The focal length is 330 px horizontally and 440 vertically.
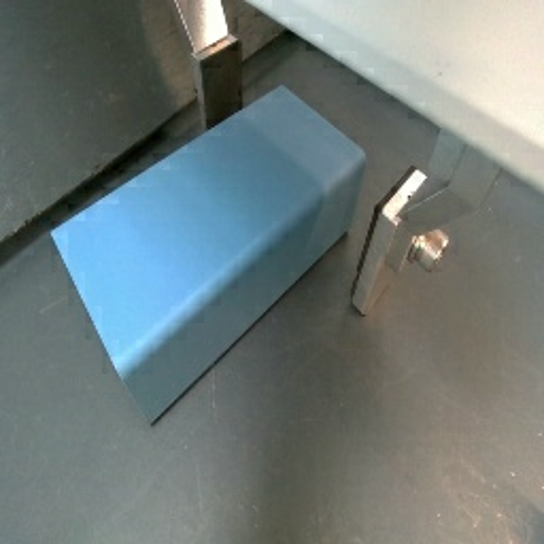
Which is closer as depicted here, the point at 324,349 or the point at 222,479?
the point at 222,479

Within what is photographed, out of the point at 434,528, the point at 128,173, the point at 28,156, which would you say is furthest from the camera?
the point at 128,173

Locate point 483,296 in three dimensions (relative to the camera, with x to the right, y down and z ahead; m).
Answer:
(0.088, 0.007, 0.134)

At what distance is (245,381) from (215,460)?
22mm

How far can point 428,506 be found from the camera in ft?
0.323

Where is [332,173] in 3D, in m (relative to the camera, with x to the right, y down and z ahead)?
(0.024, -0.027, 0.118)

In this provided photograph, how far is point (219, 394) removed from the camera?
0.114 metres

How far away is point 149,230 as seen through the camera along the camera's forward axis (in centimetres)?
10.5

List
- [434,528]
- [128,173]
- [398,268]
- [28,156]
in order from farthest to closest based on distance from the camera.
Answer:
[128,173] > [28,156] > [398,268] > [434,528]

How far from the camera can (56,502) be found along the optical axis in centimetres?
9.8

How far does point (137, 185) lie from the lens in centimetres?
11.4

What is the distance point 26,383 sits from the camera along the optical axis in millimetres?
114

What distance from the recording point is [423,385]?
11.6 centimetres

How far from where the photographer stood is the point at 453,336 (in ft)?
0.409

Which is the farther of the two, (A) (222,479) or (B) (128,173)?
(B) (128,173)

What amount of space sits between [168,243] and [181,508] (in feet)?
0.196

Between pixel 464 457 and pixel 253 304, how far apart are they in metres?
0.077

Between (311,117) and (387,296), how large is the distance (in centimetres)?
6.2

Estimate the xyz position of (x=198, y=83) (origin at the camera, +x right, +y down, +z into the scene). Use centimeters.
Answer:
(-2.8, -5.9, 13.8)

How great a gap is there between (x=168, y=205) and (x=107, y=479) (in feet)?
0.220

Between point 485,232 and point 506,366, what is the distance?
0.167 feet

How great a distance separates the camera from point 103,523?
0.095m
